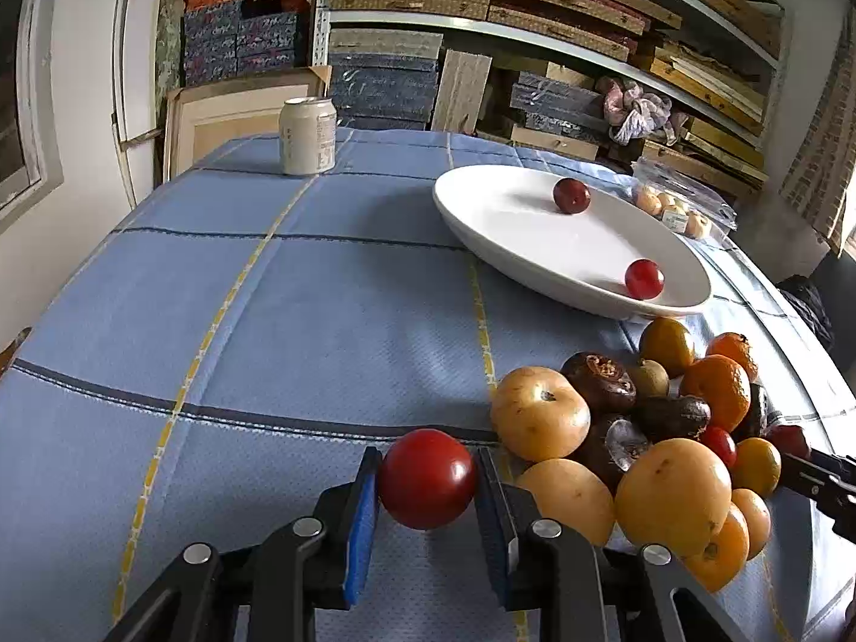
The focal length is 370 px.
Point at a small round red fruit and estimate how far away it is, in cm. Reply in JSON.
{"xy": [427, 478], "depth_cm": 10.2}
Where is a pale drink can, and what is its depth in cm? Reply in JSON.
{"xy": [307, 136], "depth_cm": 32.3}
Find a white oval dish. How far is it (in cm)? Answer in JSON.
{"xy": [517, 237], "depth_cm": 29.2}
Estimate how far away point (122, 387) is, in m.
0.147
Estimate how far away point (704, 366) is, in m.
0.167
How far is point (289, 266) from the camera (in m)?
0.234
